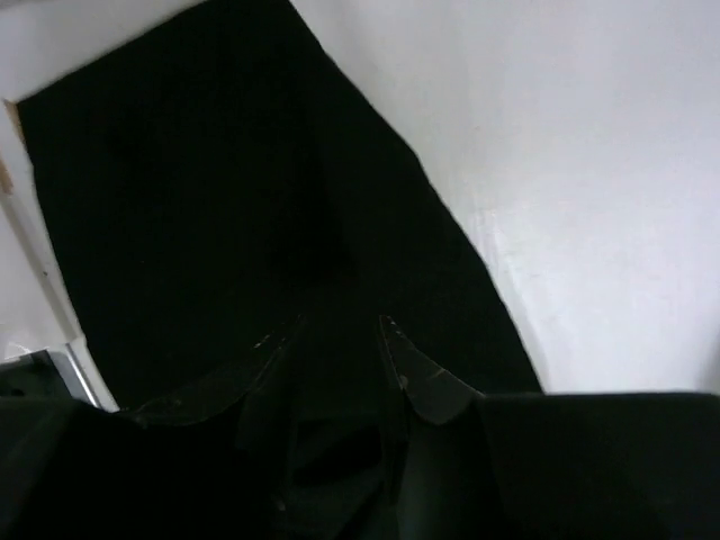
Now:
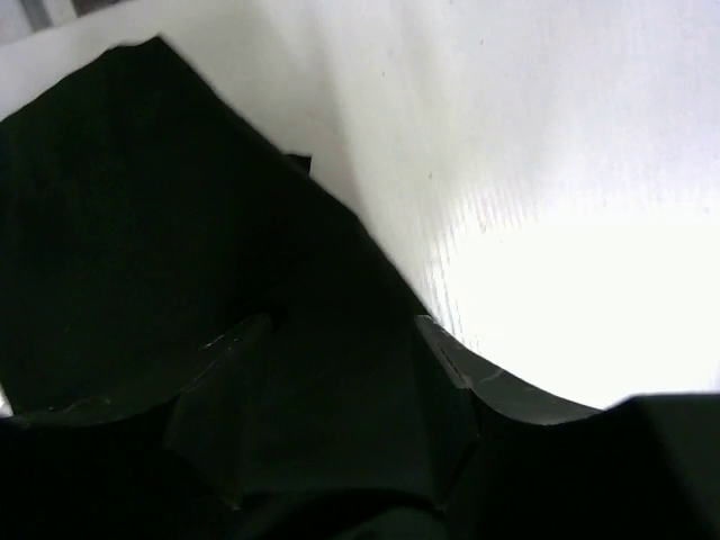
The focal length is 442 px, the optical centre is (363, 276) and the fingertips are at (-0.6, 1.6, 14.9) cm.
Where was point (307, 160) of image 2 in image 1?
[366, 100]
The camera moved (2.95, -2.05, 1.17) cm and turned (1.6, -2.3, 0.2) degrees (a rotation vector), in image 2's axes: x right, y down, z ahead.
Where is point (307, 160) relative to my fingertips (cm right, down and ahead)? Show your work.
In image 1: (366, 100)
Lens distortion: small
Without the rotation = (366, 100) rotated by (-1.6, 2.3, -0.2) degrees = (383, 114)
Shift in x = 383 - 307 = 76 px
Pixels from centre = 383 - 363 = 20 px
Depth = (focal length * move right - pixels from centre * move ahead) / shift = (442 * 2.95 - 20 * 1.17) / 76 = (1303.9 - 23.4) / 76 = 1280.5 / 76 = 16.8 cm
Right of the camera = (x - centre x) * depth / focal length = (307 - 363) * 16.8 / 442 = -2.1 cm
Down from the camera = (y - centre y) * depth / focal length = (160 - 276) * 16.8 / 442 = -4.4 cm
From the fingertips = (right, down, depth) - fingertips = (-2.1, -4.4, 16.8) - (-0.6, 1.6, 14.9) = (-1.5, -6.0, 1.9) cm
If I closed now, would that point be between the fingertips? no
